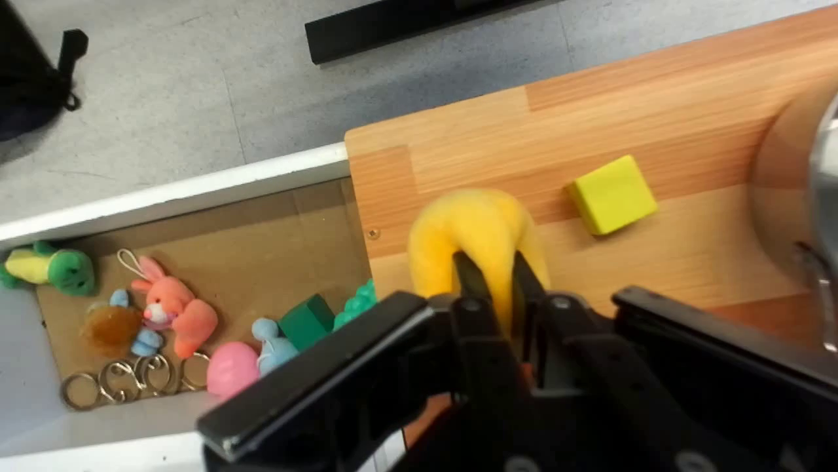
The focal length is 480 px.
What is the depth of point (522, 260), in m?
0.162
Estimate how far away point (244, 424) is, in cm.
8.1
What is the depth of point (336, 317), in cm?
38.7
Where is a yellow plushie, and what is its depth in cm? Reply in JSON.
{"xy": [452, 232], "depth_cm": 17.2}
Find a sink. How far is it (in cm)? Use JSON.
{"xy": [250, 232], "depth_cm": 38.8}
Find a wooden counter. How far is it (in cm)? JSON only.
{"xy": [655, 119], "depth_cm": 25.1}
